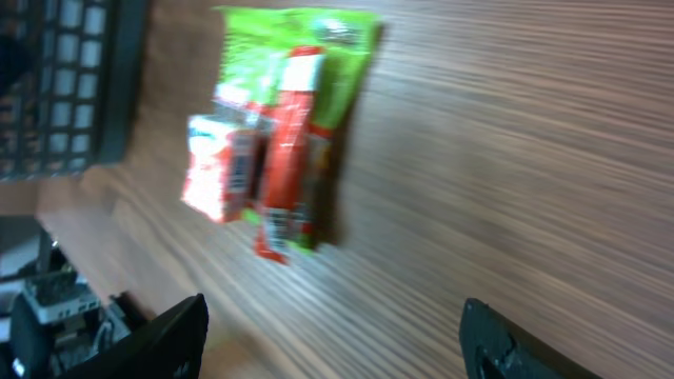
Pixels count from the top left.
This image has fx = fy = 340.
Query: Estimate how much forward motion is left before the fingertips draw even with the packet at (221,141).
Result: Around 16.2 cm to go.
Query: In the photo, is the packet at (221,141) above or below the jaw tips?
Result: The packet at (221,141) appears above the jaw tips in the photo.
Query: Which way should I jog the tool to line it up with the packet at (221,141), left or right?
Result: Left.
